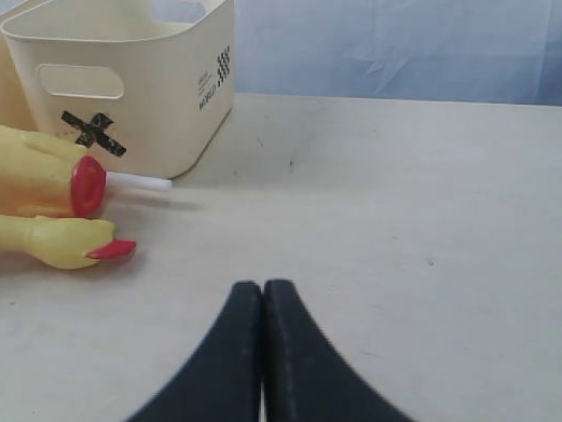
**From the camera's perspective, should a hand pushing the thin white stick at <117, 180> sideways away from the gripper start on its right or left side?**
right

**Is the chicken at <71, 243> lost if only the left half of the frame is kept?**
no

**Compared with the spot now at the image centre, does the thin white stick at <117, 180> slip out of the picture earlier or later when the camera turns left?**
later

